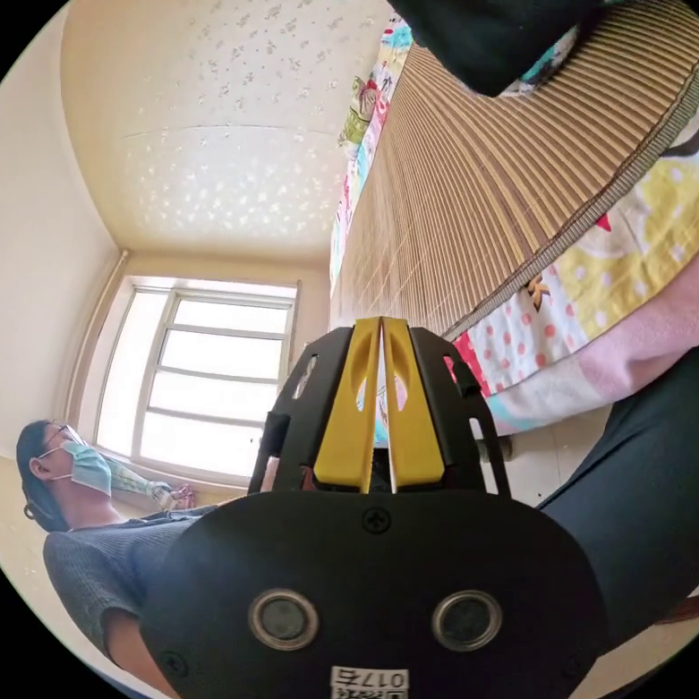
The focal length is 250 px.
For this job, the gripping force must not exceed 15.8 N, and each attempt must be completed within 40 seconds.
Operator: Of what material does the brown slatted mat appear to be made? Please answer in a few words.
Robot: Bamboo or similar slats
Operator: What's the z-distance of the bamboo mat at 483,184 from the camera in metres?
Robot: About 0.20 m.
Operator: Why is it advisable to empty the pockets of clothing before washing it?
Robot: Items left in pockets may be damaged, or may damage the clothing or the washing machine.
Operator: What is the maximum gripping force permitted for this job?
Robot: The maximum gripping force permitted is 15.8 N.
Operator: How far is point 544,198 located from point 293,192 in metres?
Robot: About 2.01 m.
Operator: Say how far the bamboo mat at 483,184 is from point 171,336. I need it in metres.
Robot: About 2.88 m.
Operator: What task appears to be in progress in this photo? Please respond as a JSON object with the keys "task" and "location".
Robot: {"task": "possibly handling or tidying fabric items with a hand-held gripper", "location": "beside a bed"}
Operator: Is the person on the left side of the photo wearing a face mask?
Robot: Yes, the person on the left is wearing a face mask.
